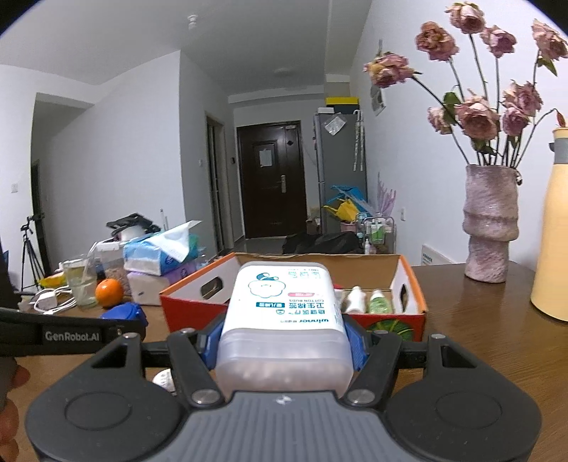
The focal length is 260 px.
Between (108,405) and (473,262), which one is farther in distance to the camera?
(473,262)

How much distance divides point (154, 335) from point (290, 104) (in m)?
4.696

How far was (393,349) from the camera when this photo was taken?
8.1 cm

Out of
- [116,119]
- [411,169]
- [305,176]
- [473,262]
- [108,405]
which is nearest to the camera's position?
[108,405]

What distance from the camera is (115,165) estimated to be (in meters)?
2.495

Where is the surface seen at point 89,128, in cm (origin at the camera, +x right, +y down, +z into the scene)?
(-250.4, -164.1, 239.3)

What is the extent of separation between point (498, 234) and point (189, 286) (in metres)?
0.556

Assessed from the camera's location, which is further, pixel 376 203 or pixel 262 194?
pixel 262 194

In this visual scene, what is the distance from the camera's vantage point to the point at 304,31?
6.768 ft

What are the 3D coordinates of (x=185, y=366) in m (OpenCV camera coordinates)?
(-0.030, 0.033, 0.070)

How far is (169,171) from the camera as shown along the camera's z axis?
2499 mm

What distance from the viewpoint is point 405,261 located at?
38.7 cm

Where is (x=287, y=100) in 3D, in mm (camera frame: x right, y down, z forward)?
(42, -2753, 4090)

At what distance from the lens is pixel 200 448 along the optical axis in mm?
38

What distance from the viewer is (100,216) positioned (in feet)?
8.735

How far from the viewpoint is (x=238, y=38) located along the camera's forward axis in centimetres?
211.7

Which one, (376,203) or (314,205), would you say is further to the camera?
(314,205)

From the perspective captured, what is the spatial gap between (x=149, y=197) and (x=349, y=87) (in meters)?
2.956

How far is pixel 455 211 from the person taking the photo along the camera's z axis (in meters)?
0.984

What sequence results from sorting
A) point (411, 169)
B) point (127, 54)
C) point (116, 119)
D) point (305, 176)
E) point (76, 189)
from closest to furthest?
point (411, 169) < point (127, 54) < point (116, 119) < point (76, 189) < point (305, 176)

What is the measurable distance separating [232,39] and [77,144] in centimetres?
236.8

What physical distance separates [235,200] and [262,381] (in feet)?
14.714

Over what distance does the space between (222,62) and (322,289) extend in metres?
3.697
